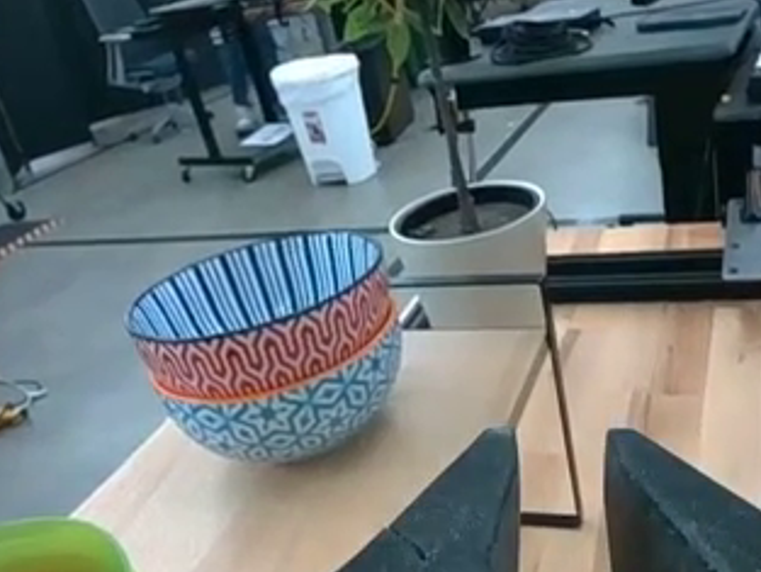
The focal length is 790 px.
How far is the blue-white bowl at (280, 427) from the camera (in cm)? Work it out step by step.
Physical size ≈ 9.6 cm
Edges: (191, 437), (398, 374)
Apparent size = √((398 − 191)² + (437 − 374)²) = 216 px
Distance = focal length × physical size / apparent size = 790 × 9.6 / 216 = 35.1 cm
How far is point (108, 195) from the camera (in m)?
4.660
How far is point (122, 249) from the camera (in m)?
3.791
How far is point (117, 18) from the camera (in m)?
4.824
